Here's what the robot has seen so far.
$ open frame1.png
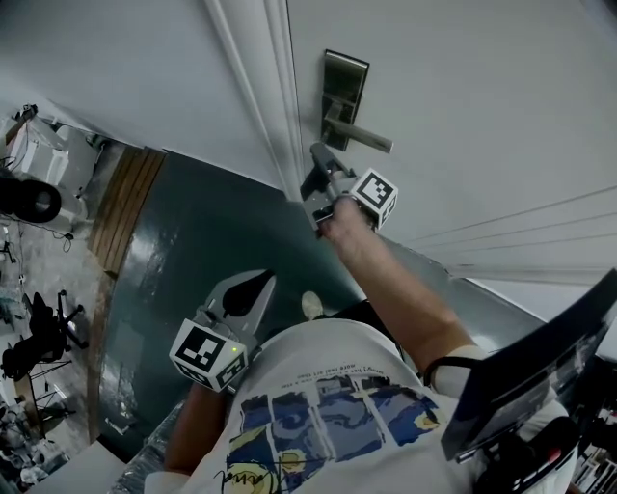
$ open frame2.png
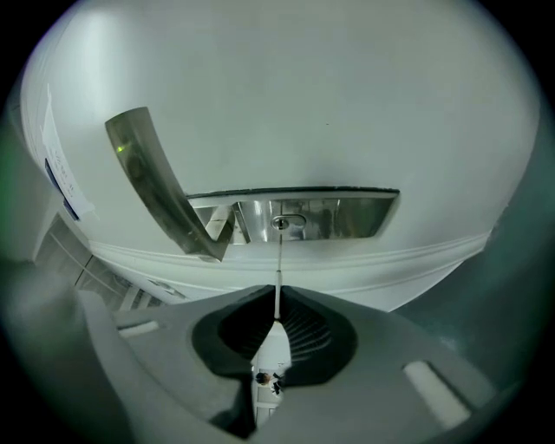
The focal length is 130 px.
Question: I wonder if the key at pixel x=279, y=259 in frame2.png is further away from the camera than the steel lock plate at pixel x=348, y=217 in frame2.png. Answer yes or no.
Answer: Yes.

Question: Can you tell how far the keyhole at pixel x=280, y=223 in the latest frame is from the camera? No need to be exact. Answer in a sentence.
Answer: It's roughly 13cm from the lens.

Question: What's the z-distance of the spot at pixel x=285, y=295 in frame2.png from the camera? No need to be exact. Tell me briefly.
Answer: Roughly 9cm from the viewpoint.

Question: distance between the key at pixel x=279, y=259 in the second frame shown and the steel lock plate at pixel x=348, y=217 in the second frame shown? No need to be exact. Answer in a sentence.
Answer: It comes to 11cm.

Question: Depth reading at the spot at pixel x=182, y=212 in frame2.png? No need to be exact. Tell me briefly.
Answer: Maybe 8cm.

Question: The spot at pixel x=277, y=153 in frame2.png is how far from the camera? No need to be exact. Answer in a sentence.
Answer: Its depth is about 10cm.

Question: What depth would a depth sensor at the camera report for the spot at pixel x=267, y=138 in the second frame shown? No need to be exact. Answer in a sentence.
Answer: I'd estimate 9cm.

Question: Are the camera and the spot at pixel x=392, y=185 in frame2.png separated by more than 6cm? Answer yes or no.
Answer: Yes.

